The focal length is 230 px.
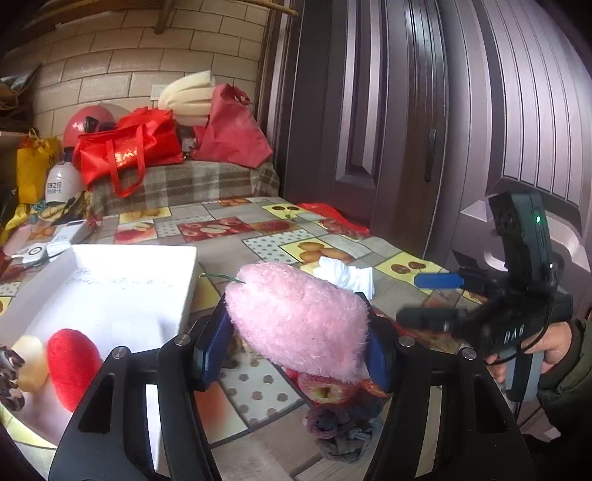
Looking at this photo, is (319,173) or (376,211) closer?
(376,211)

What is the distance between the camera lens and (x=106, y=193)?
565mm

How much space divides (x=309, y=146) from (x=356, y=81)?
36.6cm

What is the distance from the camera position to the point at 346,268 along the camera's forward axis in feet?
0.958

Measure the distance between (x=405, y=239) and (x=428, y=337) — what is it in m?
0.416

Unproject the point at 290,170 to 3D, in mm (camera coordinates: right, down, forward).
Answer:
(-9, -305, 937)

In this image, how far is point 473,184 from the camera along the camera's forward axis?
503mm

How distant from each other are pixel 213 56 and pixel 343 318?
1.321 meters

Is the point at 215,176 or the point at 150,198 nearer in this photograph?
the point at 150,198

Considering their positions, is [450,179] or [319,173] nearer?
[450,179]

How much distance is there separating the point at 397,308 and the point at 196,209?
57.0 centimetres

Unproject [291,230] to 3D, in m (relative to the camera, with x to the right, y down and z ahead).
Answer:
(-0.003, -0.028, 0.537)

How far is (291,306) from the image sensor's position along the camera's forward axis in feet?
0.254

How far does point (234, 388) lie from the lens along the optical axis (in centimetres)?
16.2

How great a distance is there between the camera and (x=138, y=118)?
576 mm

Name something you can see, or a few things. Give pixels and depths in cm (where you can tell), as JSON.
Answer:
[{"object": "pink plush toy", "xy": [299, 322], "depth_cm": 7.5}, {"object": "red plush", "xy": [73, 365]}, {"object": "fruit-print tablecloth", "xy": [222, 255], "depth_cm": 39.0}, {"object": "white helmet", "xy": [60, 183]}, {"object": "white foam box", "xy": [122, 293], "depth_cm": 24.2}]

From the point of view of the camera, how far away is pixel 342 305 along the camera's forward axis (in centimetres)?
8.0

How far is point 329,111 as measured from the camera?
0.902 meters
